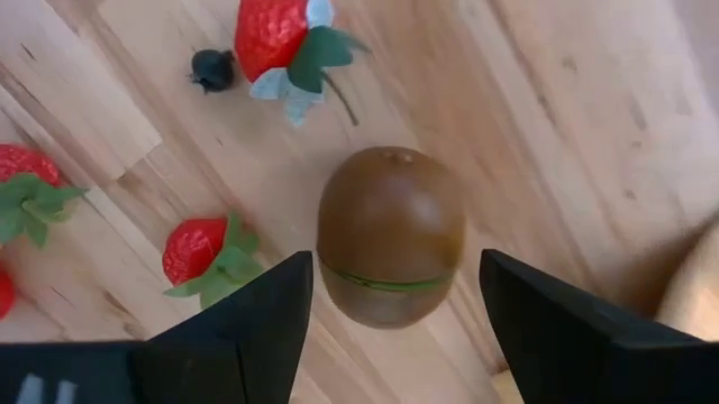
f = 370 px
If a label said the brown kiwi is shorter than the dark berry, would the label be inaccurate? Yes.
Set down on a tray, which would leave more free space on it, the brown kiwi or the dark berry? The dark berry.
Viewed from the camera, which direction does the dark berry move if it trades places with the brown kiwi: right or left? Right.
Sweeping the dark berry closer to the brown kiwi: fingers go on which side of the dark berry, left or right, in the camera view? Left.
